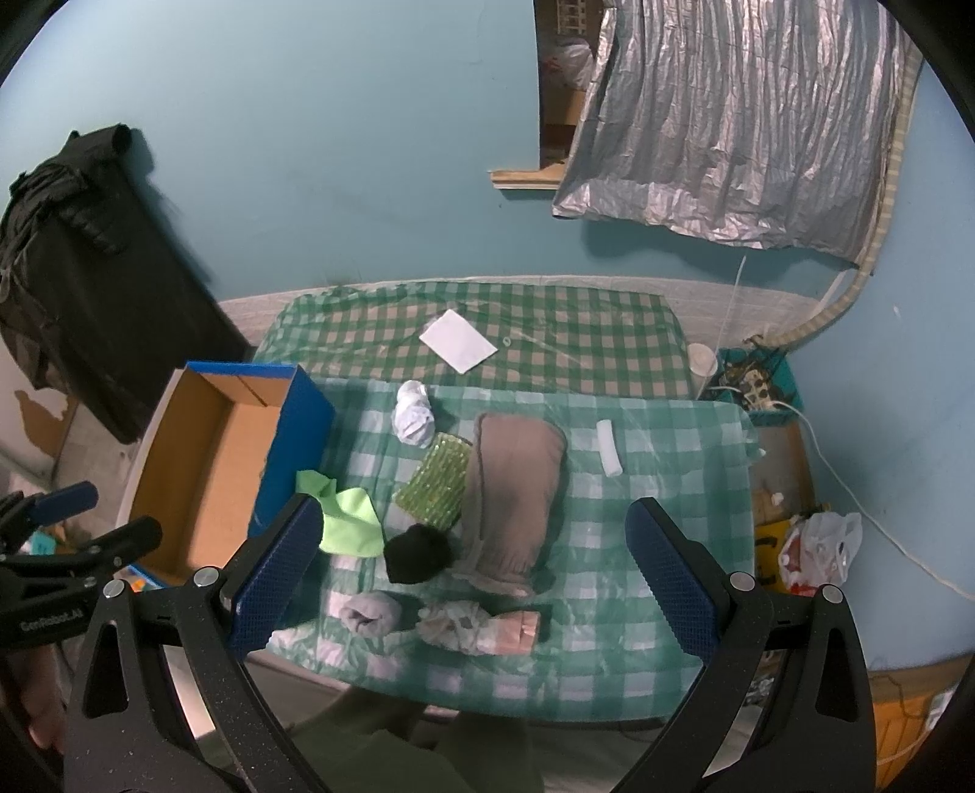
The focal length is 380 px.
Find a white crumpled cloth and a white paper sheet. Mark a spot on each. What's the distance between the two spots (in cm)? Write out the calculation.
White crumpled cloth: pixel (413, 421), depth ≈ 42.3 cm
White paper sheet: pixel (459, 348), depth ≈ 93.4 cm
Gap across the image ≈ 15.0 cm
Depth gap = 93.4 - 42.3 = 51.1 cm
Straight-line distance = √(gap across the image² + depth gap²) = √(15.0² + 51.1²) = 53.3 cm
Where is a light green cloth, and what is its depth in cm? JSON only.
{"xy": [348, 522], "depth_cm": 39.2}
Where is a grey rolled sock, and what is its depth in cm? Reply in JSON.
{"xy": [369, 613], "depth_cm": 32.7}
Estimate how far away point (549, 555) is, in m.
0.377
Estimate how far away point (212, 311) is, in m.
1.094
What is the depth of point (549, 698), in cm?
29.1
